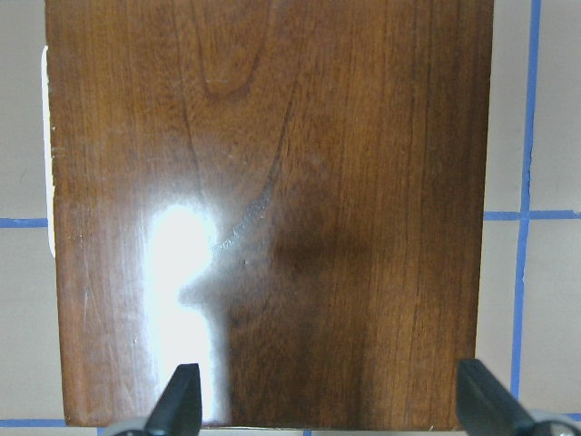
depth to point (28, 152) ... 0.461 meters
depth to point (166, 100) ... 0.226 meters
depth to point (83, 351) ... 0.243 meters
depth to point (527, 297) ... 0.484 meters
